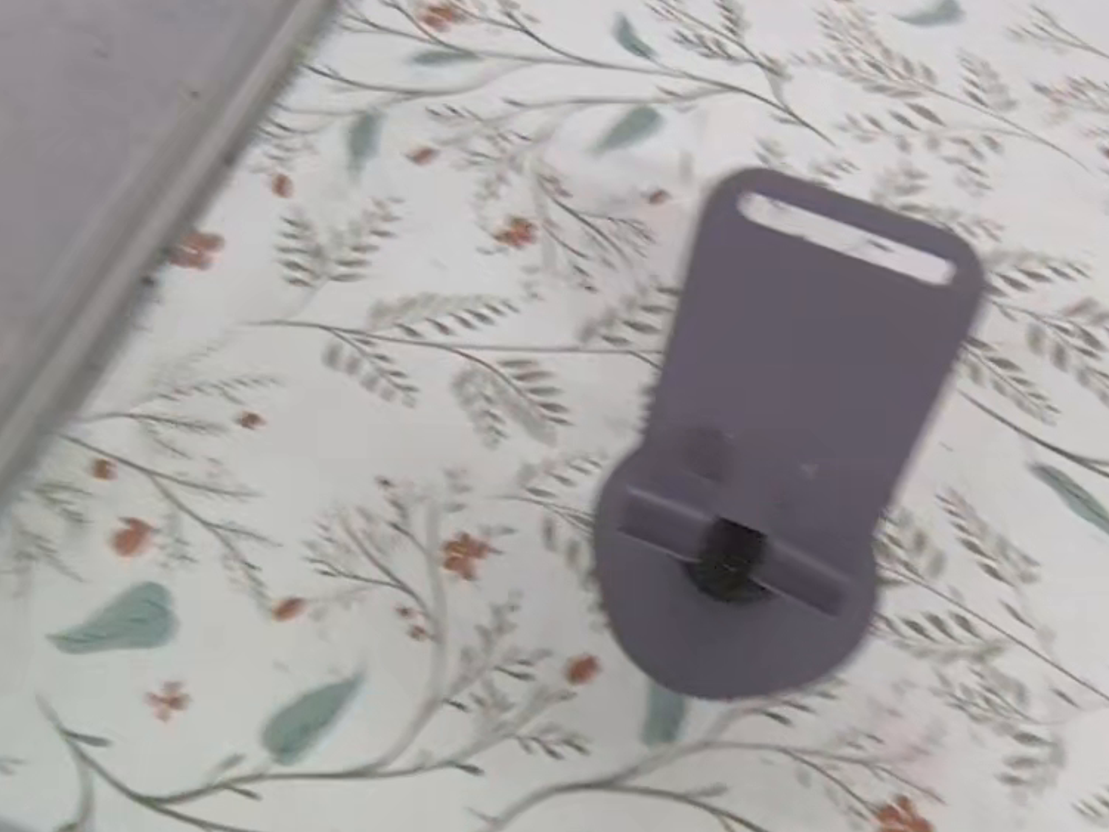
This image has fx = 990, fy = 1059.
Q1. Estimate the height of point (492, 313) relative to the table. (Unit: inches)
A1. 0 inches

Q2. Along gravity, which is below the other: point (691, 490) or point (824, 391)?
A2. point (691, 490)

